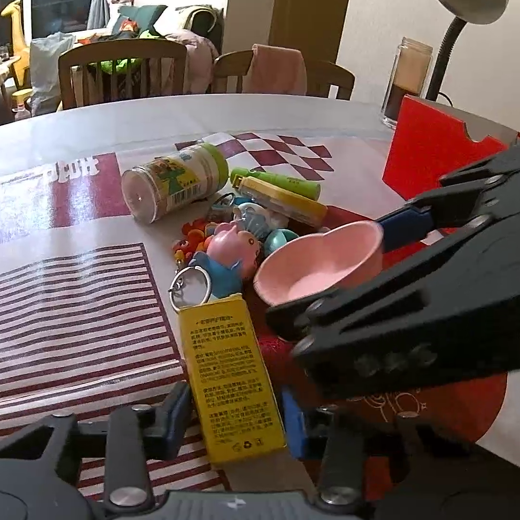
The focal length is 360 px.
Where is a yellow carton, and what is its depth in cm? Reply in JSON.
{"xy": [232, 388], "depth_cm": 13.7}
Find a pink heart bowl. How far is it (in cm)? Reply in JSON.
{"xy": [344, 256], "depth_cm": 19.7}
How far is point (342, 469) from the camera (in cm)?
6.9
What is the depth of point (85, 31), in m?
3.09
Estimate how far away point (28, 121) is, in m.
0.43
